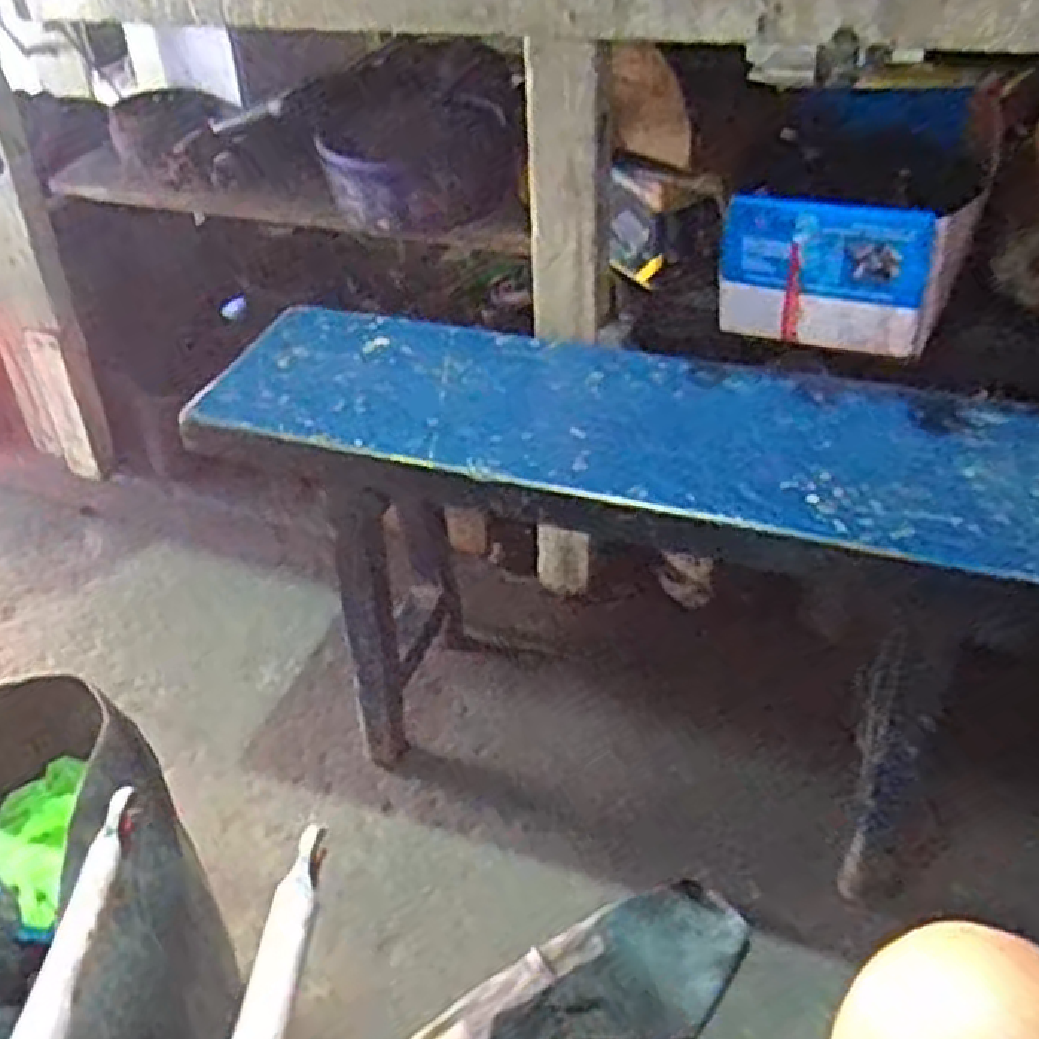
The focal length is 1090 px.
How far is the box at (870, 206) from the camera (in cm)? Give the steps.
Edge pixels: (722, 213), (982, 211)
Real size ≈ 26.1 cm
Apparent size = √((982 - 722)² + (213 - 211)²) = 260 px
Distance = focal length × real size / apparent size = 1090 × 26.1 / 260 = 109.4 cm
